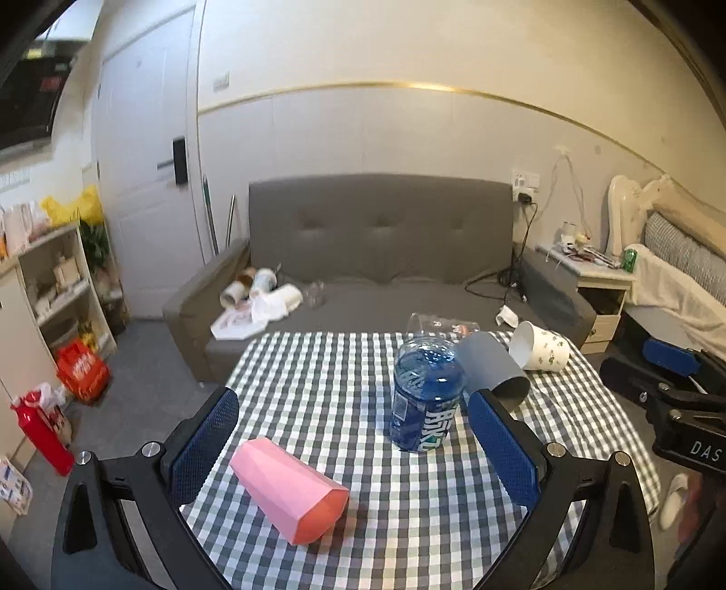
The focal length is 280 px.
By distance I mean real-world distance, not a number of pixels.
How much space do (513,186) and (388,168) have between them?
0.59 meters

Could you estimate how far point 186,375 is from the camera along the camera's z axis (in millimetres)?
1102

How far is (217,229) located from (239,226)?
13.4 centimetres

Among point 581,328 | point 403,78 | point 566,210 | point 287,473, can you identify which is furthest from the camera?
point 566,210

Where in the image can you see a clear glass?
[442, 325]

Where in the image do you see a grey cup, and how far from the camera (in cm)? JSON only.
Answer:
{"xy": [492, 368], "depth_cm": 28.4}

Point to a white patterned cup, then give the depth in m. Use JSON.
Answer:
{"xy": [539, 351], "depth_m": 0.318}

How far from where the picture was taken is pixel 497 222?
1.04 metres

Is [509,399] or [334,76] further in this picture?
[334,76]

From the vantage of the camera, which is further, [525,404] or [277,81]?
[277,81]

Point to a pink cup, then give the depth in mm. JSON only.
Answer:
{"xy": [290, 492], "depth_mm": 172}

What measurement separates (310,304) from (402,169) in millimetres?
700

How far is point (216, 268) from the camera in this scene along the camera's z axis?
0.96 m

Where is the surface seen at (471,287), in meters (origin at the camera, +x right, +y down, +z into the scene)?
(0.490, -0.098, 1.081)

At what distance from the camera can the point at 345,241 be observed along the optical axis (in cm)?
111.7

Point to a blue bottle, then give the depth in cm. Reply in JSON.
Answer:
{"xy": [426, 397], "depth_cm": 22.0}

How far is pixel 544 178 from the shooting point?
3.332 ft

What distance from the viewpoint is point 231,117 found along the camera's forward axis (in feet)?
3.22

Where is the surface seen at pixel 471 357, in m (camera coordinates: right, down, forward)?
(0.144, 0.057, 0.316)

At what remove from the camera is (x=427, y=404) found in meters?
0.22

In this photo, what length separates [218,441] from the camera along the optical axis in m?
0.08

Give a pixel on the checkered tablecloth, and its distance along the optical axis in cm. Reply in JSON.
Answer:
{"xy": [317, 390], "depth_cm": 35.5}

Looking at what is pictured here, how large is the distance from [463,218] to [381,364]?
902 millimetres
